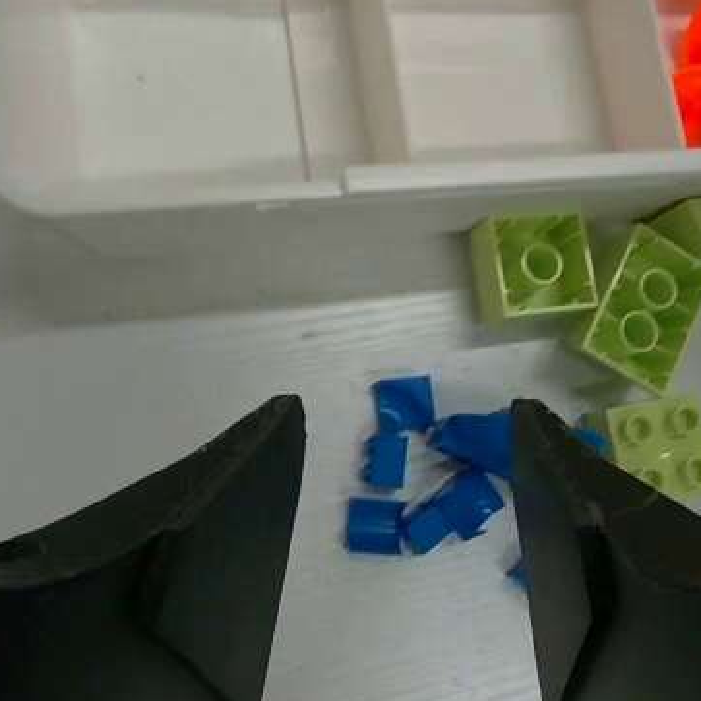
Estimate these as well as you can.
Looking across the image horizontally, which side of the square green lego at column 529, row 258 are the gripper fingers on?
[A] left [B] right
[A] left
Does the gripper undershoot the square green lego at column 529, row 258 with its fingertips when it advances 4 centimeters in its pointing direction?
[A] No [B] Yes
[B] Yes
